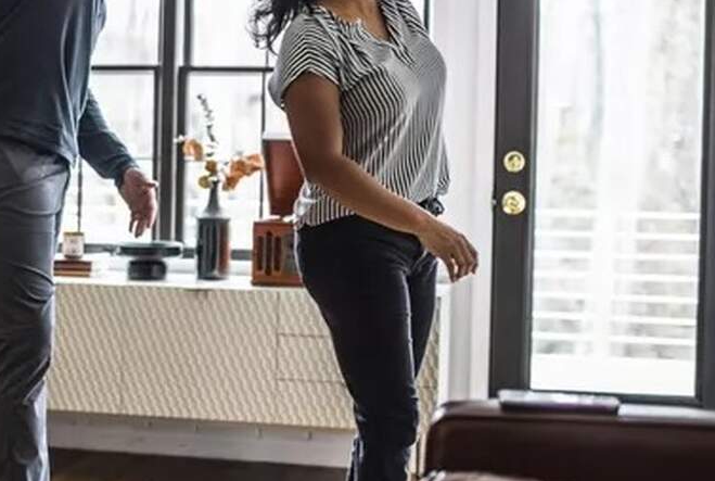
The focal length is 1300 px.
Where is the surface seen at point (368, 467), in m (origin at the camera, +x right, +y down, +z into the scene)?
(0.02, 0.42, 2.39)

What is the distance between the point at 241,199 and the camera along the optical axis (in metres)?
4.42

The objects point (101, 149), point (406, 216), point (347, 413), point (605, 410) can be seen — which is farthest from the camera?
point (347, 413)

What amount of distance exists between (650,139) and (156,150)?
5.40ft

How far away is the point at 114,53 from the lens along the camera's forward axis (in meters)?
4.50

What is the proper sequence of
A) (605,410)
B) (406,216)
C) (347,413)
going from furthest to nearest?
1. (347,413)
2. (406,216)
3. (605,410)

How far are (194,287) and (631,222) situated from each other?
1.44 m

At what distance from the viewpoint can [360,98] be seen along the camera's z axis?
2.35 metres

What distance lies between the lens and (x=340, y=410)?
12.6ft

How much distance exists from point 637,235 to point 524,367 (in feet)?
1.84

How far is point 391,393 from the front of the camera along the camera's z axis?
2.36m

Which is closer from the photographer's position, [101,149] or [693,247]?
[101,149]

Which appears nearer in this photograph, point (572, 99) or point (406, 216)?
point (406, 216)

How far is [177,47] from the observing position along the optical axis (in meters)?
4.43

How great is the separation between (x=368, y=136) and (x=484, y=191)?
1.94m

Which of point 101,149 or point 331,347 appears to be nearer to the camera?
point 101,149

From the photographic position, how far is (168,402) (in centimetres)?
394

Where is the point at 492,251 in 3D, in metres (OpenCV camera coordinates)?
(0.44, 0.04, 4.27)

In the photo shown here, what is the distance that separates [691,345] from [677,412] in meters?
2.72

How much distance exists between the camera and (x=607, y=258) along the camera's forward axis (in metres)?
4.27

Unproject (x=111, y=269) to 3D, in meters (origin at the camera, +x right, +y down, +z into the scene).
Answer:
(-0.84, 0.10, 4.35)

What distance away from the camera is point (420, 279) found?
2461mm

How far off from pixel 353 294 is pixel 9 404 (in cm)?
77
